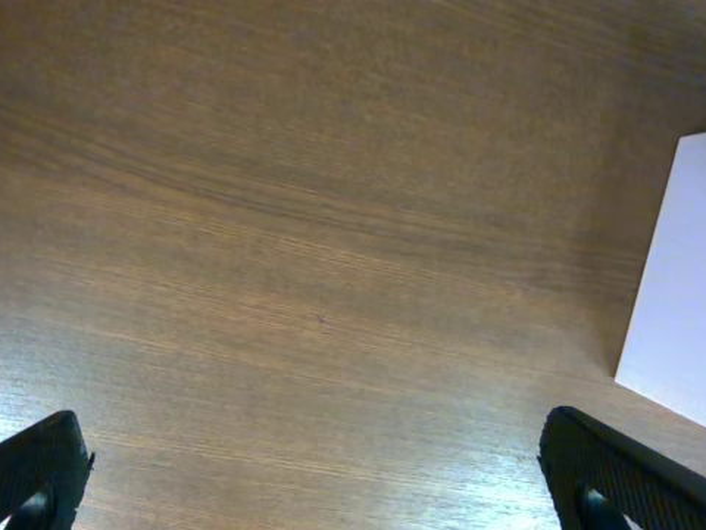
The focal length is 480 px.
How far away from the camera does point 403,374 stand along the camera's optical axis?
356 millimetres

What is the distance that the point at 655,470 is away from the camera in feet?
0.229

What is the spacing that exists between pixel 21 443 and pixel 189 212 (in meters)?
0.262

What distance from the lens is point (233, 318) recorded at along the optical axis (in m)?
0.332

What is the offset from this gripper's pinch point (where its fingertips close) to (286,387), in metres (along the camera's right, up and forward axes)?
(-0.042, -0.055, 0.249)

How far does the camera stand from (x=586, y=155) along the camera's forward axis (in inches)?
14.17

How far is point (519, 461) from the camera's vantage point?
0.379m

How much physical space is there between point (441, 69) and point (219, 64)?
153 millimetres

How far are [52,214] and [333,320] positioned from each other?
0.205 metres

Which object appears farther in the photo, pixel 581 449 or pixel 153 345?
pixel 153 345

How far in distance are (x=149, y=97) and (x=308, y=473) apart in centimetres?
28.9

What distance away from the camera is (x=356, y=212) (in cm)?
33.8

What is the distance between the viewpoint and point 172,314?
0.326 metres

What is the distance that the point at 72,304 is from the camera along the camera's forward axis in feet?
1.030

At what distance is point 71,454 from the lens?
8.7cm

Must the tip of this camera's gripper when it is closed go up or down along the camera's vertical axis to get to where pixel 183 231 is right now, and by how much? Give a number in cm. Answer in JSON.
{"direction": "up", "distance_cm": 5.7}

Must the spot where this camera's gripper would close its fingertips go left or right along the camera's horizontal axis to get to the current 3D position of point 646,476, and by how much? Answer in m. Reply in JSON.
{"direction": "right", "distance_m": 0.049}

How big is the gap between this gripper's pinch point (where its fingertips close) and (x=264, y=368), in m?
0.254

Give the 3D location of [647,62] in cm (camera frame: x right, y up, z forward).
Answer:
(21.4, 14.7, 36.0)

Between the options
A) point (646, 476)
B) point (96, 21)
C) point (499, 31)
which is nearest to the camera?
point (646, 476)

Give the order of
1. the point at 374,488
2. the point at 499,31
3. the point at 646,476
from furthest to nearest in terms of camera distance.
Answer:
the point at 374,488, the point at 499,31, the point at 646,476

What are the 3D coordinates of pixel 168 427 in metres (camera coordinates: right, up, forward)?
(-0.133, -0.117, 0.333)

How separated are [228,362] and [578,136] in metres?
0.301

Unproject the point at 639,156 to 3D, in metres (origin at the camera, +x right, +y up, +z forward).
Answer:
(0.211, 0.080, 0.366)

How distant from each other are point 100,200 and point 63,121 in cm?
5.6

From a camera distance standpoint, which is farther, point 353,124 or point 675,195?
point 675,195

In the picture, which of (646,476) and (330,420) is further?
(330,420)
